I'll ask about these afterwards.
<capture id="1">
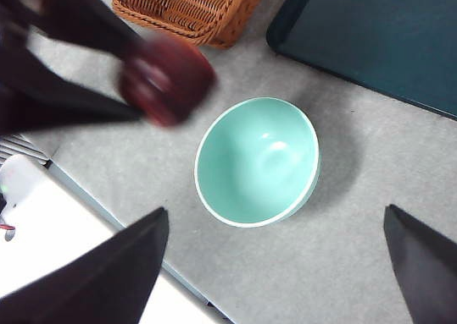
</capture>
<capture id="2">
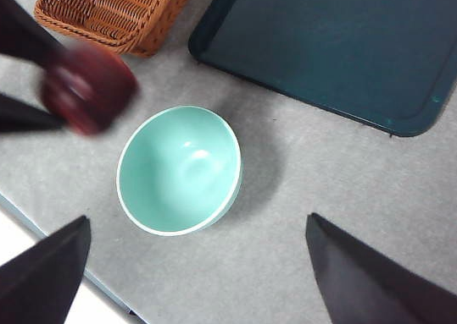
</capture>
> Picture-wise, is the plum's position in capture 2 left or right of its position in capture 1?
left
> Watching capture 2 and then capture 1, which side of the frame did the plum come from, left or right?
left
